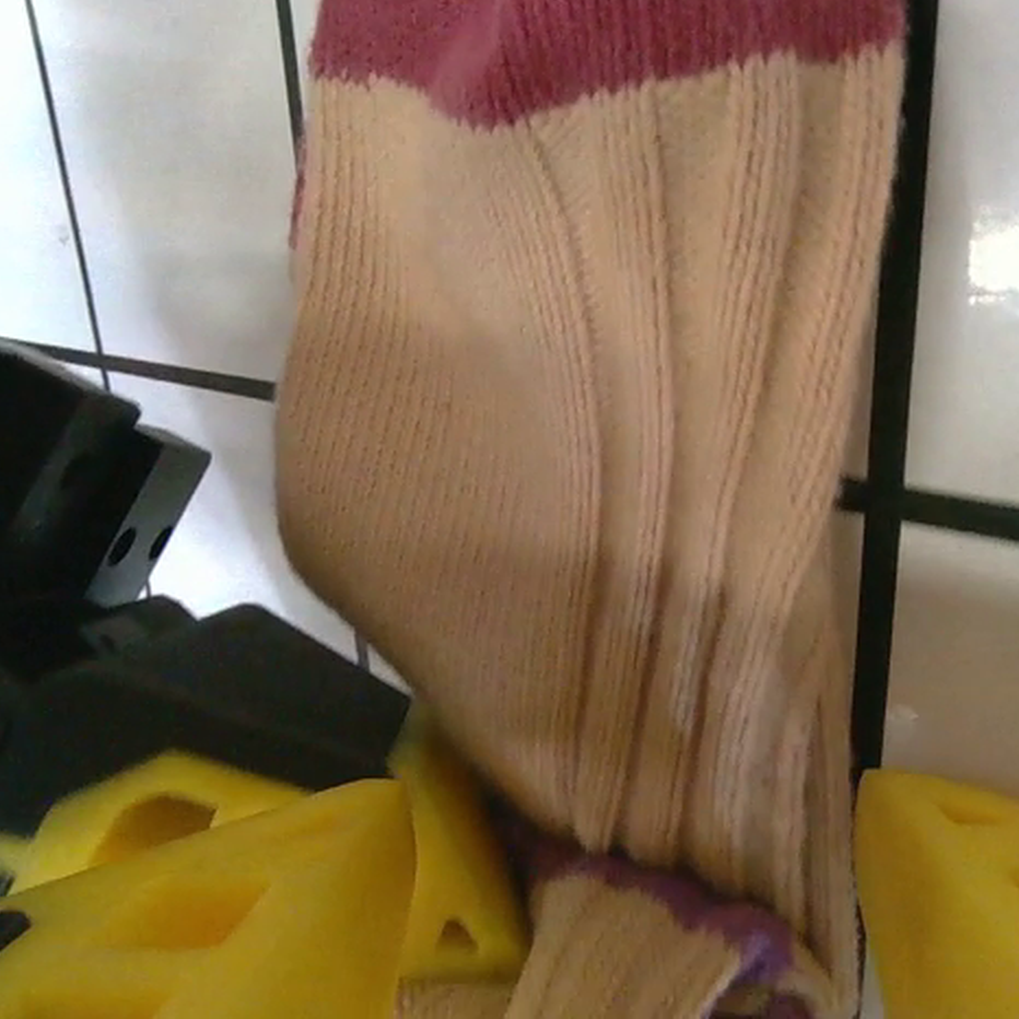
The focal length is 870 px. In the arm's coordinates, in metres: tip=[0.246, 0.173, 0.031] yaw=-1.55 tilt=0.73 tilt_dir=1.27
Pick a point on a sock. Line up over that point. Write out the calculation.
Sock: at (595, 189)
Spot straight below the gripper: (664, 797)
Gap right in the image ≈ -0.005 m
Gap up in the image ≈ 0.065 m
Image right, in the arm's axes = (cos(yaw), sin(yaw)) = (cos(-1.55), sin(-1.55)) = (0.021, -1.000)
Image up, in the arm's axes = (-sin(yaw), cos(yaw)) = (1.000, 0.021)
Move = gap right × image right + gap up × image up = -0.005 × (0.021, -1.000) + 0.065 × (1.000, 0.021) = (0.065, 0.006) m
Goal = tip + move = (0.246, 0.173) + (0.065, 0.006) = (0.311, 0.179) m
Distance to move = √(0.065² + 0.006²) = 0.065 m
Already lined up (within 0.02 m)? 0.065 ≥ 0.02, so no
